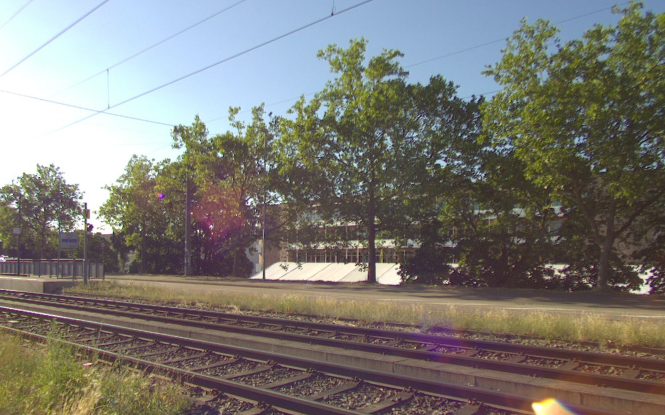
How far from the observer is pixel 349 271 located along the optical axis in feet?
238

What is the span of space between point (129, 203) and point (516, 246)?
3419 cm

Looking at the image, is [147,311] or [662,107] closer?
[147,311]

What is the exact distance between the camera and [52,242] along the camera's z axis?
210ft

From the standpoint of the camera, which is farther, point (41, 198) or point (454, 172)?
point (41, 198)

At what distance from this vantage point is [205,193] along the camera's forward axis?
41.9m

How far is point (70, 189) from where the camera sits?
204ft

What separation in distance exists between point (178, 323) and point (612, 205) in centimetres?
2164

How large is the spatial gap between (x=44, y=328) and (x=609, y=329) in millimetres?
10001

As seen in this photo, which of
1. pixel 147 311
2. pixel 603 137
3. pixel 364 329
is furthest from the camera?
pixel 603 137

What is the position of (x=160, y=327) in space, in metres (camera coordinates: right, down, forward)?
(-3.16, 2.15, 9.34)

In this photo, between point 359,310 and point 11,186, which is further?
point 11,186

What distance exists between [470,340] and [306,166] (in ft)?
79.2

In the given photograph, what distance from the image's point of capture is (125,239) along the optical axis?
45.2m

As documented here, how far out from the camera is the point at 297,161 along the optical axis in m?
30.0

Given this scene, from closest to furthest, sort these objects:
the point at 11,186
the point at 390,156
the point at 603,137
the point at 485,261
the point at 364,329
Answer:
the point at 364,329 → the point at 603,137 → the point at 390,156 → the point at 485,261 → the point at 11,186

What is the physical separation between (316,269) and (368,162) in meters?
44.5

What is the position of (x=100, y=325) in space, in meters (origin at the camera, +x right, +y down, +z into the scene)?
(-4.42, 2.17, 9.52)

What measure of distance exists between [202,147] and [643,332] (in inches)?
1301

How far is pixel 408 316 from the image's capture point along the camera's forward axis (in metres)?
10.9

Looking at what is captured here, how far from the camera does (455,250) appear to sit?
3439 cm

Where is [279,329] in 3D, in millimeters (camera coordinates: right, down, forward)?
(-1045, 2352, 10320)

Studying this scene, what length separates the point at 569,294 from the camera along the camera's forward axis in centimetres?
2444
